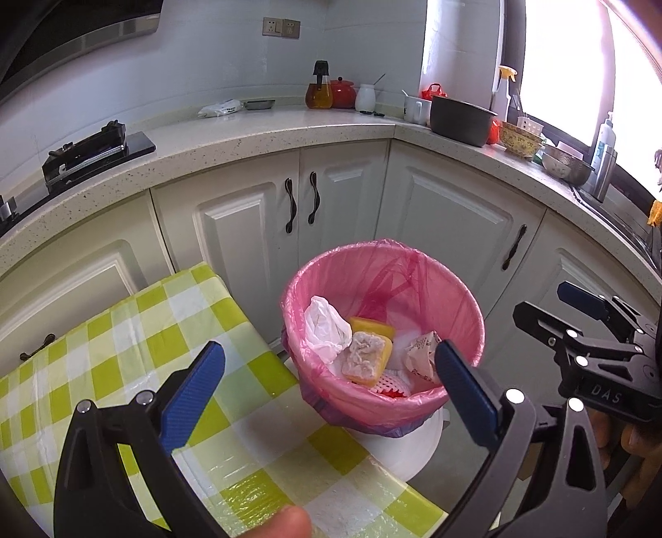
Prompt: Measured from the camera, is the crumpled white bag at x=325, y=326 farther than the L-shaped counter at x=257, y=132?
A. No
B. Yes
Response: A.

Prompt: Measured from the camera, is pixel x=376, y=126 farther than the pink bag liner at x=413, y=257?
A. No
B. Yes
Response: B.

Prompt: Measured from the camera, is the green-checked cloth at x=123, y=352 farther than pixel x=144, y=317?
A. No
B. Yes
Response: A.

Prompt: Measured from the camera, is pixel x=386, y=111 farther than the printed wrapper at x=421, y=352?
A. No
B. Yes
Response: B.

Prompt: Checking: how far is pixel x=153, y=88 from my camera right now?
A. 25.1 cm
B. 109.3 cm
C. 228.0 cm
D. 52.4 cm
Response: D.

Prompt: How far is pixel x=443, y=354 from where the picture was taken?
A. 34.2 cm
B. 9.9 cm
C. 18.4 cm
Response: B.

